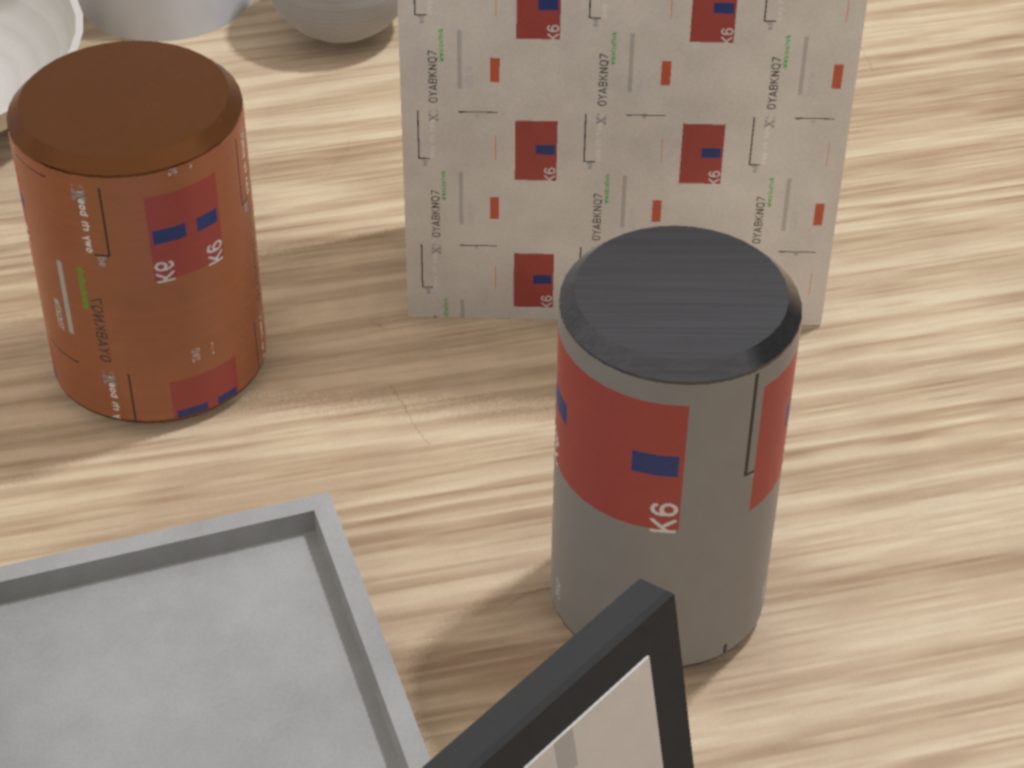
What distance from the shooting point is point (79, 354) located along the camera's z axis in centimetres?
66.1

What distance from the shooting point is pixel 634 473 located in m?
0.544

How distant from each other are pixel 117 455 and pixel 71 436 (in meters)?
0.019

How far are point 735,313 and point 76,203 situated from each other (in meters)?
0.213

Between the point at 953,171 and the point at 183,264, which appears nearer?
the point at 183,264

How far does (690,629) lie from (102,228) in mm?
218

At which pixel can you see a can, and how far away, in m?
(671, 428), 0.530 m

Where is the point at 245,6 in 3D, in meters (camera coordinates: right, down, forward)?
(-0.117, -0.166, 0.879)

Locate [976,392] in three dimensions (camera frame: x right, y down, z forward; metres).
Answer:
(0.161, 0.003, 0.694)

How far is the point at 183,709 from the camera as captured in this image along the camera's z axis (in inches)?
22.96

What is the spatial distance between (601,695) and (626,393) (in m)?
0.185

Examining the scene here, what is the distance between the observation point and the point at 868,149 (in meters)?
0.804

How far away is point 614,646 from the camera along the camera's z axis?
349 millimetres

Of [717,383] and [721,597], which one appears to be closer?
[717,383]

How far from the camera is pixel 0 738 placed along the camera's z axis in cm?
57.5

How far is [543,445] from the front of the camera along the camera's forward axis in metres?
0.673

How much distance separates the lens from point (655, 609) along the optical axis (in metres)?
0.355
